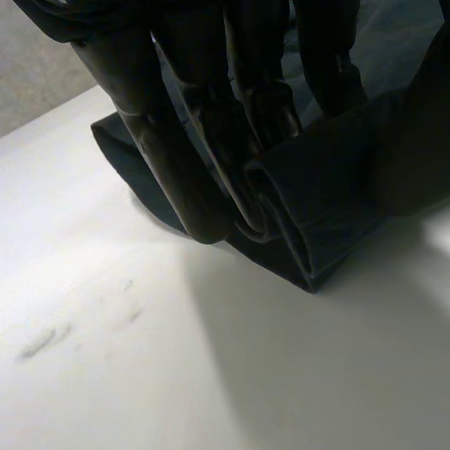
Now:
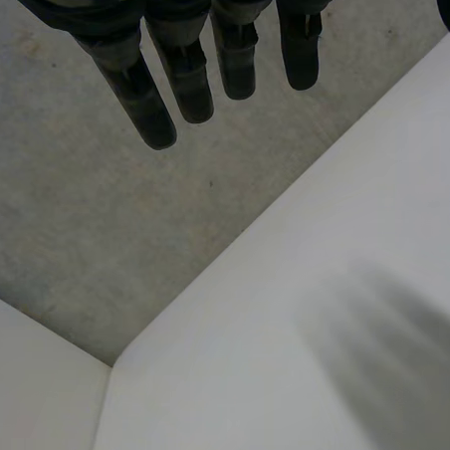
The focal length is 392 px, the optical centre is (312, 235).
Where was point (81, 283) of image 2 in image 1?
out of view
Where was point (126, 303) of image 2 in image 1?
out of view
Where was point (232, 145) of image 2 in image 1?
out of view
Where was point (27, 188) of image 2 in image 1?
out of view
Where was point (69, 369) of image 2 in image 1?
out of view
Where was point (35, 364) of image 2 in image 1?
out of view
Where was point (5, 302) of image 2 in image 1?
out of view
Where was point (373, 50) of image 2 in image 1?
out of view
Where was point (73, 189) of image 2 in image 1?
out of view
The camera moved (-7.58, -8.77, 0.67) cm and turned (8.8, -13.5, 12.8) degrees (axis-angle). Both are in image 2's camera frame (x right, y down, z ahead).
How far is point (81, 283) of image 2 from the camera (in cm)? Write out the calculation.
Match in image 1: out of view, so can't triangulate
Depth by eye ≈ 65.1 cm
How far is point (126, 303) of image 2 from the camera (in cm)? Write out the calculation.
Match in image 1: out of view, so can't triangulate
Depth by eye ≈ 68.4 cm
